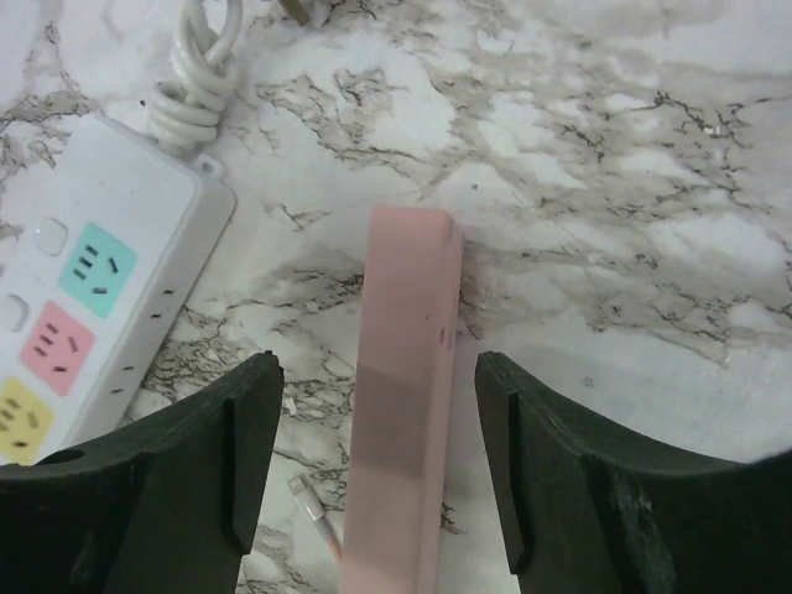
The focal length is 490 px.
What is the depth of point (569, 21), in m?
0.189
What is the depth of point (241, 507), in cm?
11.0
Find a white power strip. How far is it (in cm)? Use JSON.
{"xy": [100, 275], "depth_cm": 22.1}
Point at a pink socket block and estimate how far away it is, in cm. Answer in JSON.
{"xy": [56, 349], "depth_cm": 22.8}
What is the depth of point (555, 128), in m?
0.191
